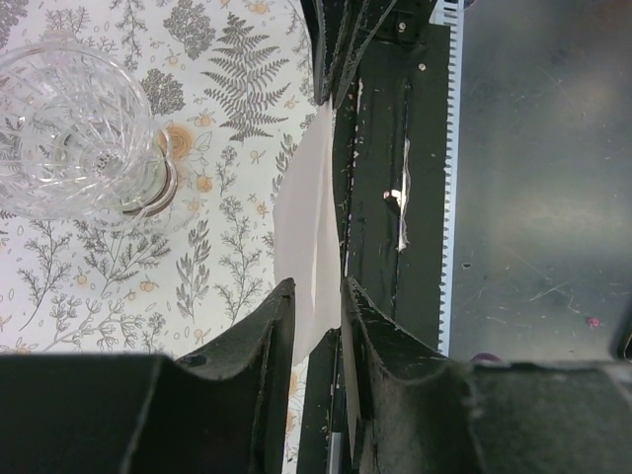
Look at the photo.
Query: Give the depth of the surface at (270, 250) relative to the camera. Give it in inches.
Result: About 17.0 inches.
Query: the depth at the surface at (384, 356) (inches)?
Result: About 3.0 inches.
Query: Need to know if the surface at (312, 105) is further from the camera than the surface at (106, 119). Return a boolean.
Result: True
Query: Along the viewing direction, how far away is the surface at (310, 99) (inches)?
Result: About 18.0 inches.
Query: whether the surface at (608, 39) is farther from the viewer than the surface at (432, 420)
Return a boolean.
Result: True
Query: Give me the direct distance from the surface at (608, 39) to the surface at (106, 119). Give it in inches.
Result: About 24.2 inches.
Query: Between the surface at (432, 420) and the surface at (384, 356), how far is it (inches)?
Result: About 1.5 inches.
